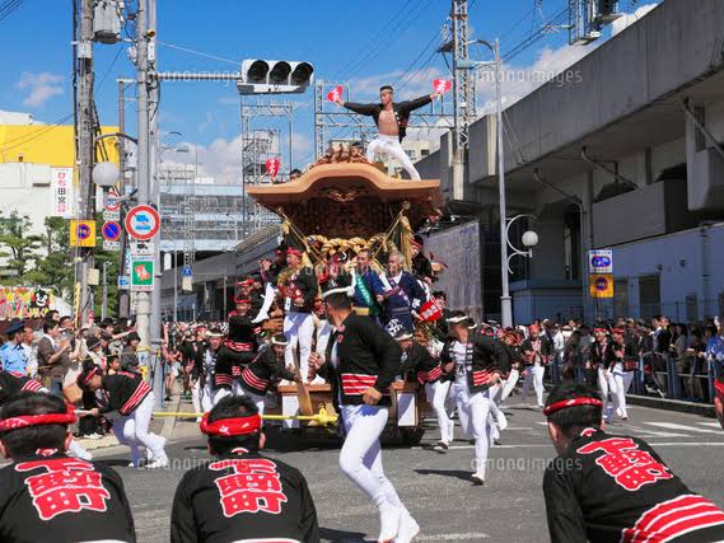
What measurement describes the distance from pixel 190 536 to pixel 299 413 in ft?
31.8

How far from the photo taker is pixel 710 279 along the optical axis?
84.5 ft

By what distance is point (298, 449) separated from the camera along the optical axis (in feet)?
46.6

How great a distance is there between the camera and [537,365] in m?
22.8

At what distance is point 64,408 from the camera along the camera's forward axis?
4207 millimetres

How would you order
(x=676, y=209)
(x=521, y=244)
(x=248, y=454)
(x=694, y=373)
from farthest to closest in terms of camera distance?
1. (x=521, y=244)
2. (x=676, y=209)
3. (x=694, y=373)
4. (x=248, y=454)

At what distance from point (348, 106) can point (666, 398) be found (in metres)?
10.1

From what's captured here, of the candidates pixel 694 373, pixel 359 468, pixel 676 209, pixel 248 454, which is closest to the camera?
pixel 248 454

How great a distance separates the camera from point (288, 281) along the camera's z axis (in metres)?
14.7

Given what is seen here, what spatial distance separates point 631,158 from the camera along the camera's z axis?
3324cm

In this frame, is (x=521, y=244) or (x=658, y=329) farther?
(x=521, y=244)

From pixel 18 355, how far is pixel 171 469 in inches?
180

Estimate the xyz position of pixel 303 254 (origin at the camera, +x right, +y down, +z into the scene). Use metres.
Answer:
(-0.85, -0.24, 15.22)

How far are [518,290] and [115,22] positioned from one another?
78.8 feet

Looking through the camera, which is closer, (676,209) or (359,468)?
(359,468)

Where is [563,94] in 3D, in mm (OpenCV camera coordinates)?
(5951, -5236, 30987)

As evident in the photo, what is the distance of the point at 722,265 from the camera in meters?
25.1

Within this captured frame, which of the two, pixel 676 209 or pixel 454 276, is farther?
pixel 454 276

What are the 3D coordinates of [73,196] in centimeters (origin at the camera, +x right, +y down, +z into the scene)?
(-1292, -336, 4674)

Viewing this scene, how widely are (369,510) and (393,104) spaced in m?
9.08

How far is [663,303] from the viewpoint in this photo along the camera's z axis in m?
27.8

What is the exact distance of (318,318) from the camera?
46.7 ft

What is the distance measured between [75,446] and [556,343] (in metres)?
18.2
